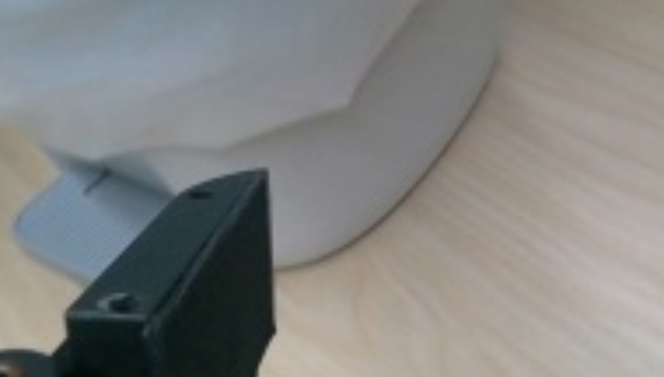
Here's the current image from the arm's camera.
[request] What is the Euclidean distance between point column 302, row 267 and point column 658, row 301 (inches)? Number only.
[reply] 4.9
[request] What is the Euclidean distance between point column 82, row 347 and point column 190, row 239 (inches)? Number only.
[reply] 0.7
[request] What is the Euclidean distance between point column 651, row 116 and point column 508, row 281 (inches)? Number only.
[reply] 3.8
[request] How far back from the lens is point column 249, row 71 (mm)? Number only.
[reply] 198
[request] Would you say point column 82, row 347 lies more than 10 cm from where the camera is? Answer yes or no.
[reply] No
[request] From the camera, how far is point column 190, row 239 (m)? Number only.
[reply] 0.083
